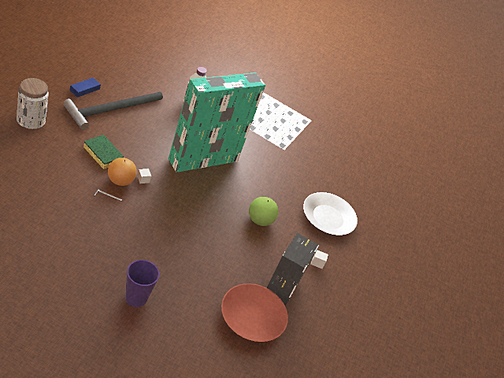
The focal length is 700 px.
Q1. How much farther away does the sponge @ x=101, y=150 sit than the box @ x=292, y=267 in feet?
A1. 0.8

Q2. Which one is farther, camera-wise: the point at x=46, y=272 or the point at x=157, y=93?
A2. point at x=157, y=93

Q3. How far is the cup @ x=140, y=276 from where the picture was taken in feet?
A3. 5.5

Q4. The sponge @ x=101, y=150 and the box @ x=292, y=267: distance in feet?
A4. 2.1

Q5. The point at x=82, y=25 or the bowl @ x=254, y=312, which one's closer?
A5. bowl @ x=254, y=312

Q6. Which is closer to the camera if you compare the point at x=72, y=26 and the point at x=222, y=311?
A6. point at x=222, y=311

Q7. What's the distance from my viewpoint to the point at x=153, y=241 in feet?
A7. 6.0

